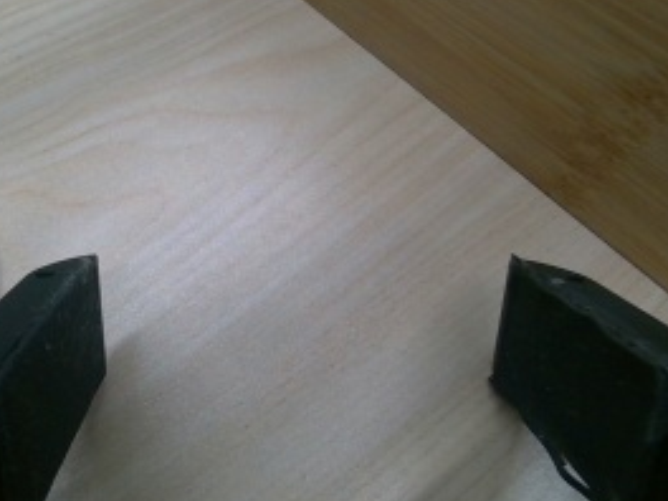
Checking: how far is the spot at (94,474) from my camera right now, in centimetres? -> Close to 8.8 centimetres.
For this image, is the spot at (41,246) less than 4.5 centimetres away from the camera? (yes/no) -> no
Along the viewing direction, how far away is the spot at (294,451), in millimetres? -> Looks like 95 millimetres.
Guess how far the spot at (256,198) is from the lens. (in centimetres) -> 12.1 centimetres or so.
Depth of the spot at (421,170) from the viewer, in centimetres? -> Around 13.1 centimetres.
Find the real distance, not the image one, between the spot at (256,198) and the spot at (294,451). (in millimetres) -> Roughly 55 millimetres in a straight line.
